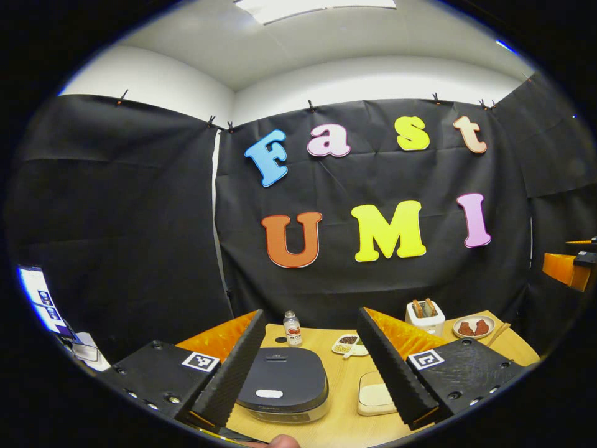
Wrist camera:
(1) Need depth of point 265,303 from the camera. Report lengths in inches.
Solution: 37.8 inches
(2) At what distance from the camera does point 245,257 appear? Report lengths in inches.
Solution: 39.9 inches
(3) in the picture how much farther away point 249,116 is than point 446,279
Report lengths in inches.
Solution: 25.7 inches
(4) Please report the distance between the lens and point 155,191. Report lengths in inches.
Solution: 31.0 inches
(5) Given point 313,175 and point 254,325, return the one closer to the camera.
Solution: Point 254,325
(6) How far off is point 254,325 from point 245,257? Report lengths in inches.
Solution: 37.0 inches
